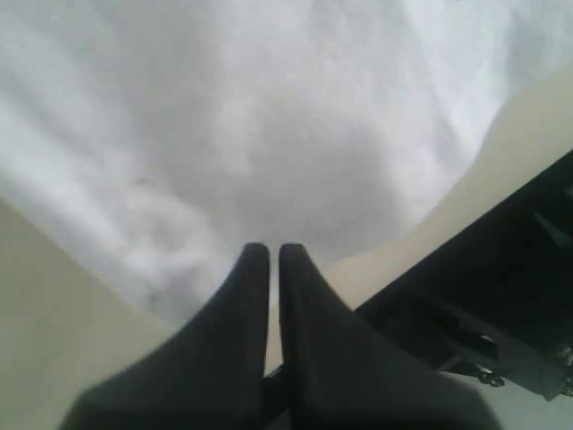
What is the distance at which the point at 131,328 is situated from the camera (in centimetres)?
14.6

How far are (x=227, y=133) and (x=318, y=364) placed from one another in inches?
2.77

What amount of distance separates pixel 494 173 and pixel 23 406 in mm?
179

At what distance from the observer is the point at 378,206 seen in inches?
6.41

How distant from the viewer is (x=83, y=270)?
127mm

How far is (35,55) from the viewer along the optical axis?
0.094m

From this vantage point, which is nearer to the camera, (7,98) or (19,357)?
(7,98)

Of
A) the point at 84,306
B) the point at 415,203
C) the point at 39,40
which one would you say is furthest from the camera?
the point at 415,203

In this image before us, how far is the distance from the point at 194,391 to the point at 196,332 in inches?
0.88

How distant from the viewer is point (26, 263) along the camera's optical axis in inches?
4.60

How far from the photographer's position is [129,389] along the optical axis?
0.062 meters

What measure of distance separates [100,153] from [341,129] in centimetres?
6.7

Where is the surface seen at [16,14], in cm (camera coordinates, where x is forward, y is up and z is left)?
(8.9, 3.9, 5.2)

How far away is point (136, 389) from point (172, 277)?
8.3 cm

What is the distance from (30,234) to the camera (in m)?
0.114

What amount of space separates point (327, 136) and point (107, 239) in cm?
6.8

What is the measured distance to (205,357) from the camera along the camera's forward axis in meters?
0.074

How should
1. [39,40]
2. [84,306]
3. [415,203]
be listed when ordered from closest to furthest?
1. [39,40]
2. [84,306]
3. [415,203]

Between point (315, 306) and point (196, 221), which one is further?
point (196, 221)

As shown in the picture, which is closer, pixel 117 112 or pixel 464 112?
pixel 117 112

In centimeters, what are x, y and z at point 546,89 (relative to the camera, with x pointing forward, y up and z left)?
(16.3, 4.4, -9.0)

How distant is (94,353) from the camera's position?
0.146m

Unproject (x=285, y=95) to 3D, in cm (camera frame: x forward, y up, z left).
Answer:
(12.4, 3.2, 0.0)
